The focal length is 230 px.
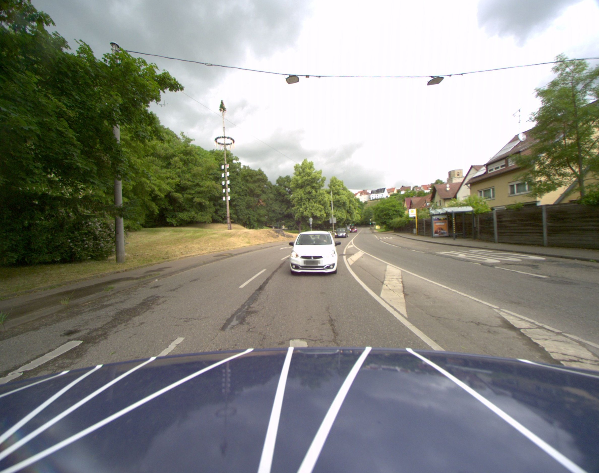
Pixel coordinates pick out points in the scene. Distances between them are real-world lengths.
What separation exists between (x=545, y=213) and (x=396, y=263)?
26.9 feet

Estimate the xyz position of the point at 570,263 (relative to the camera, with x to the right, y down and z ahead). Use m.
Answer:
(9.98, 0.97, 8.86)

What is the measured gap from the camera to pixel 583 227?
10.2 metres

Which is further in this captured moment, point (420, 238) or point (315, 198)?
point (315, 198)

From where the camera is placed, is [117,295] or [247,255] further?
[247,255]

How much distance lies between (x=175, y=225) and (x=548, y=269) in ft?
131

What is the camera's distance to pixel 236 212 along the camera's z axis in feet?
154

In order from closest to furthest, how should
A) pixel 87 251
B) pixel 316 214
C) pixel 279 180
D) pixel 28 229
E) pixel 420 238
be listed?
pixel 28 229 → pixel 87 251 → pixel 420 238 → pixel 316 214 → pixel 279 180

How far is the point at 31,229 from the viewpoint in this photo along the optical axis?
6836mm

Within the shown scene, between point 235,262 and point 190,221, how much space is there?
3351 centimetres

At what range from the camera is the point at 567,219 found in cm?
1081

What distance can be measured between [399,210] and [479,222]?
31.9 meters

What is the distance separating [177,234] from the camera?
2435 cm

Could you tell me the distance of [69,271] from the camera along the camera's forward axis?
28.4ft

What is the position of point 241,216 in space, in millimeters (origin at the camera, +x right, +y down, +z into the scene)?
(-12311, -4265, 47682)

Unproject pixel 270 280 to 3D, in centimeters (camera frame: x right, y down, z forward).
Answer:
(-102, 150, 779)

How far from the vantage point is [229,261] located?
1269 centimetres

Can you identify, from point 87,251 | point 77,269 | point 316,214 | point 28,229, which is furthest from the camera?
point 316,214

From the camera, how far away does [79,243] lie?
9.63m

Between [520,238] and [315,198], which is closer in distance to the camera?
[520,238]

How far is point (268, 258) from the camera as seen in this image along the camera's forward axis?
13.4 metres

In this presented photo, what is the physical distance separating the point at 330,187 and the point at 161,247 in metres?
52.5

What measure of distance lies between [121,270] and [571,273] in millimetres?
15977
